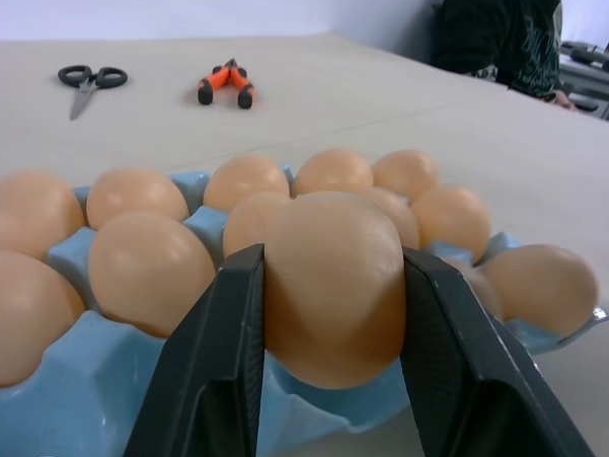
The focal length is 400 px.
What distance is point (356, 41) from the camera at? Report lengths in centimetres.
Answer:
84.7 cm
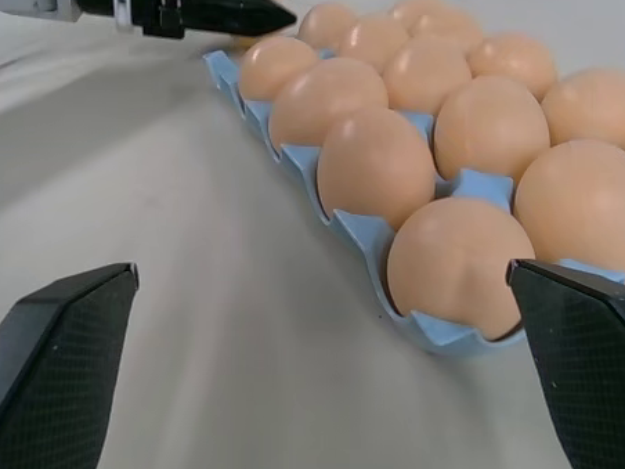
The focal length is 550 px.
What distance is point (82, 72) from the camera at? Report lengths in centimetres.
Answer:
38.0 cm
